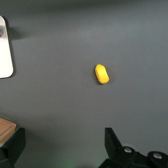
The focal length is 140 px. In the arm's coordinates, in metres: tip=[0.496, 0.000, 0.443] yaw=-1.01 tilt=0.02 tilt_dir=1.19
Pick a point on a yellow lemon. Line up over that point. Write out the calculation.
Yellow lemon: pixel (102, 74)
Where the gripper would land: (71, 85)
Error right in the picture ≈ 0.124 m
Error up in the picture ≈ 0.049 m
Picture right, in the arm's axes = (cos(yaw), sin(yaw)) = (cos(-1.01), sin(-1.01)) = (0.532, -0.847)
Picture up, in the arm's axes = (-sin(yaw), cos(yaw)) = (0.847, 0.532)
Move = error right × picture right + error up × picture up = 0.124 × (0.532, -0.847) + 0.049 × (0.847, 0.532) = (0.107, -0.079) m
Goal = tip + move = (0.496, 0.000) + (0.107, -0.079) = (0.603, -0.079) m
Length of the move = √(0.107² + (-0.079)²) = 0.133 m
Already lined up (within 0.02 m)? 0.133 ≥ 0.02, so no
